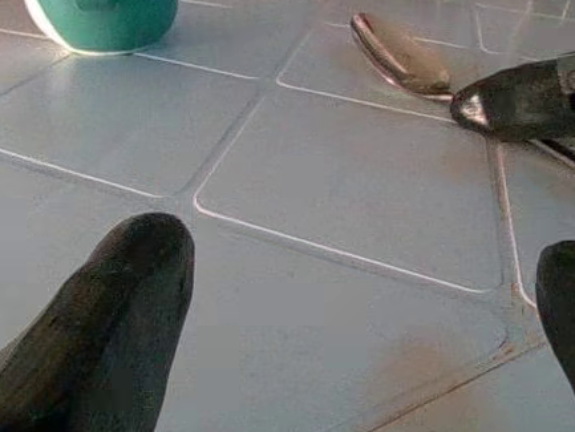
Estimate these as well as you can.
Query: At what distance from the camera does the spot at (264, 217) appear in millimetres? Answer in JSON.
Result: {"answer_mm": 171}
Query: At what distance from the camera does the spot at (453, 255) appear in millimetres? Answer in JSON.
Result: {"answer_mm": 160}
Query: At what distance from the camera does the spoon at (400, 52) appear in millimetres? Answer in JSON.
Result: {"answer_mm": 263}
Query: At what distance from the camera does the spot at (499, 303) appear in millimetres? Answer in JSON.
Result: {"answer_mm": 145}
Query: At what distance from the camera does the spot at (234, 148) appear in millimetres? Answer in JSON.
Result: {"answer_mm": 203}
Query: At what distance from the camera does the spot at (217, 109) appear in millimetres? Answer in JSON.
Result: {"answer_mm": 229}
